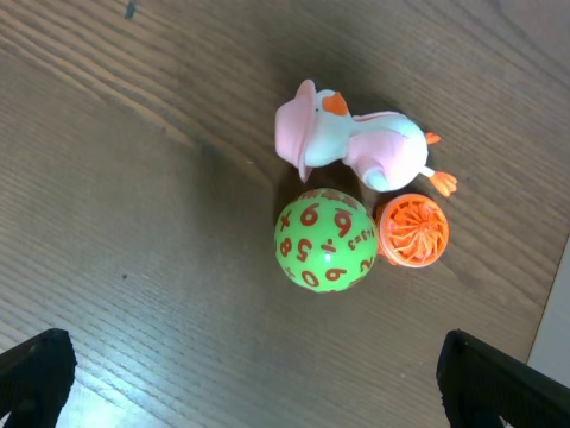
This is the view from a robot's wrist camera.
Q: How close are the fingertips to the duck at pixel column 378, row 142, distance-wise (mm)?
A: The gap is 194mm.
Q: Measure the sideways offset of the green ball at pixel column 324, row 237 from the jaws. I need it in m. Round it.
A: Best guess: 0.04m right.
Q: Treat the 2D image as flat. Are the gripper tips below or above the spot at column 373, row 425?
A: In the 2D image, the gripper tips are above the spot at column 373, row 425.
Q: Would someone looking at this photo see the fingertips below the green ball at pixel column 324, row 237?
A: Yes.
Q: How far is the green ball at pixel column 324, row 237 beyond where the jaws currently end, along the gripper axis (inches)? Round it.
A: Roughly 5in.
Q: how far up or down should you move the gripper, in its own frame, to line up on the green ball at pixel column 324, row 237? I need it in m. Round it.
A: The gripper should go 0.04m down.
